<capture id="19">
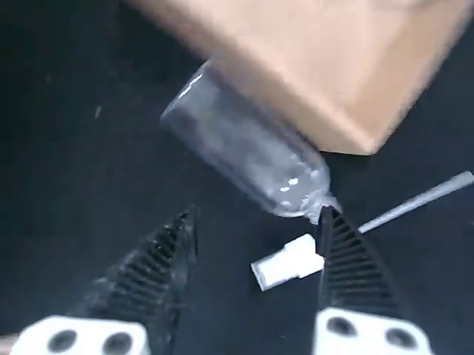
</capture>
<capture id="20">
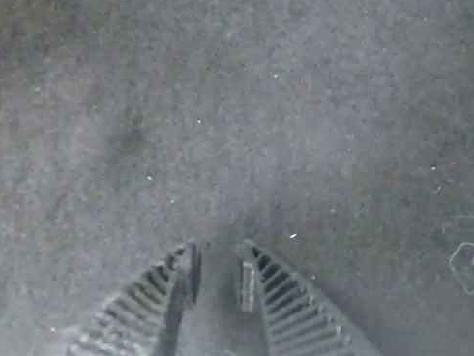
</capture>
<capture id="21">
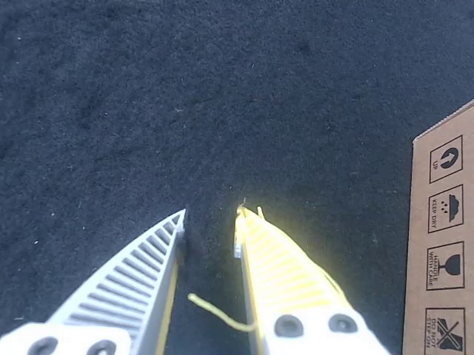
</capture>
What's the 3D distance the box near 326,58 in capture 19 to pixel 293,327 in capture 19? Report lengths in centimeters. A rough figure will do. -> roughly 18 centimeters
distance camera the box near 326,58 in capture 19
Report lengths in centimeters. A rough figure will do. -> roughly 21 centimeters
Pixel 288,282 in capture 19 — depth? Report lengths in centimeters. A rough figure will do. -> roughly 22 centimeters
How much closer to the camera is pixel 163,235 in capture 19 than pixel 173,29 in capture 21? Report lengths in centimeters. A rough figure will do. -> 11 centimeters
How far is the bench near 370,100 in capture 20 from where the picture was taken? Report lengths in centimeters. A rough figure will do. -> roughly 14 centimeters
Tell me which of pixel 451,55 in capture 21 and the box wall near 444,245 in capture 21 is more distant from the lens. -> pixel 451,55 in capture 21
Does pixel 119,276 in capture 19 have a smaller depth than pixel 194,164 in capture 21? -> yes
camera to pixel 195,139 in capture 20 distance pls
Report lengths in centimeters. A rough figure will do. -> roughly 14 centimeters
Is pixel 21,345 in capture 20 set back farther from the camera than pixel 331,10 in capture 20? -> no
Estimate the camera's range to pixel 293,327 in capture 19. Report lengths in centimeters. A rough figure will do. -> roughly 22 centimeters
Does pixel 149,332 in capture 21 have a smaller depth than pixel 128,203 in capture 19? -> yes
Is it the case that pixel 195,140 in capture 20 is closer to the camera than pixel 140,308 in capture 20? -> no
